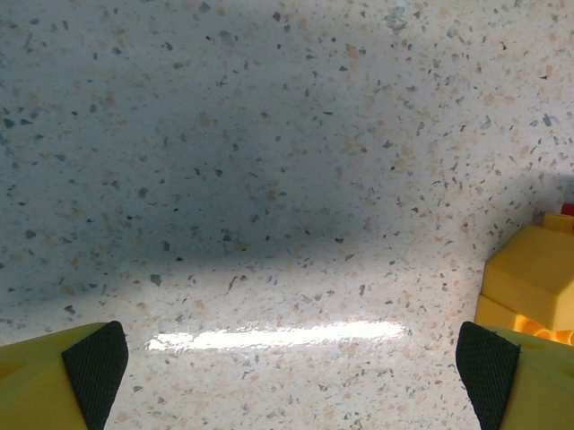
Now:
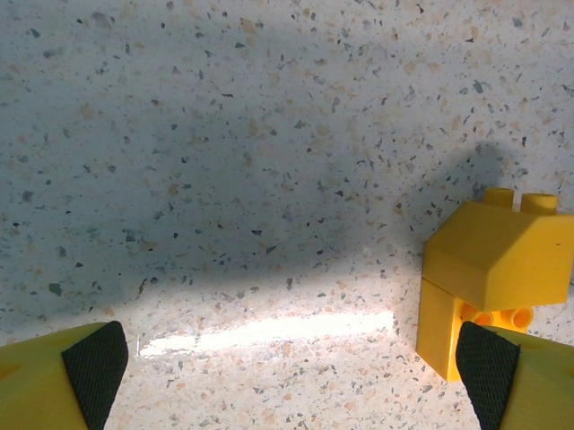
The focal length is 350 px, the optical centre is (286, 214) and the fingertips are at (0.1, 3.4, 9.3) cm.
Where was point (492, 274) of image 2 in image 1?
[562, 296]
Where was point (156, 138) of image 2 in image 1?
[261, 147]
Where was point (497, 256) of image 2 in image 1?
[565, 280]
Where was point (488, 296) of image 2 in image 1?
[557, 317]
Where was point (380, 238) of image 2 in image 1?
[446, 254]
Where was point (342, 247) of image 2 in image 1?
[411, 259]
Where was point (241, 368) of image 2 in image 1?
[310, 366]
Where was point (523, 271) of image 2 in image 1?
out of view
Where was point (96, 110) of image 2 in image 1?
[212, 118]
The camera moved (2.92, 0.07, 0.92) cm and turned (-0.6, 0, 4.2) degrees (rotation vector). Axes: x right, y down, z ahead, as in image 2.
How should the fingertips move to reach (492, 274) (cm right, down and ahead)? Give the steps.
Match in image 1: (562, 296)
Lens distortion: small
With the camera's turn undone = (562, 296) rotated by (0.6, 0, -4.2) degrees = (567, 272)
Shift in x = 567 - 492 = 75 px
Pixels from centre = 567 - 286 = 281 px
Depth = (focal length * move right - pixels from centre * move ahead) / shift = (350 * 2.92 - 281 * 0.92) / 75 = (1022 - 258.52) / 75 = 763.48 / 75 = 10.2 cm
Right of the camera = (x - centre x) * depth / focal length = (492 - 286) * 10.2 / 350 = 6.0 cm
Down from the camera = (y - centre y) * depth / focal length = (274 - 214) * 10.2 / 350 = 1.7 cm
From the fingertips = (right, down, depth) - fingertips = (6.0, 1.7, 10.2) - (0.1, 3.4, 9.3) = (5.9, -1.7, 0.9) cm
Between the fingers? no
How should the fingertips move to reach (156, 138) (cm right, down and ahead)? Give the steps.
Match in image 1: (261, 147)
Lens distortion: small
With the camera's turn undone = (261, 147) rotated by (0.6, 0, -4.2) degrees = (256, 145)
Shift in x = 256 - 156 = 100 px
Pixels from centre = 256 - 286 = -30 px
Depth = (focal length * move right - pixels from centre * move ahead) / shift = (350 * 2.92 - (-30) * 0.92) / 100 = (1022 - (-27.6)) / 100 = 1049.6 / 100 = 10.5 cm
Right of the camera = (x - centre x) * depth / focal length = (156 - 286) * 10.5 / 350 = -3.9 cm
Down from the camera = (y - centre y) * depth / focal length = (138 - 214) * 10.5 / 350 = -2.3 cm
From the fingertips = (right, down, depth) - fingertips = (-3.9, -2.3, 10.5) - (0.1, 3.4, 9.3) = (-4.0, -5.7, 1.2) cm
Between the fingers? no
